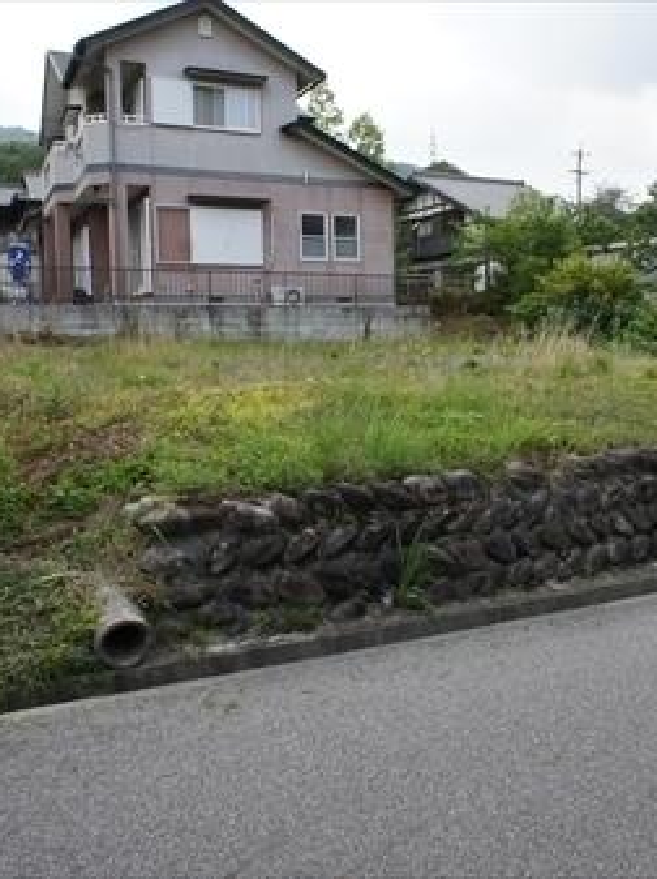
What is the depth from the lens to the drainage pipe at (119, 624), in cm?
382.5
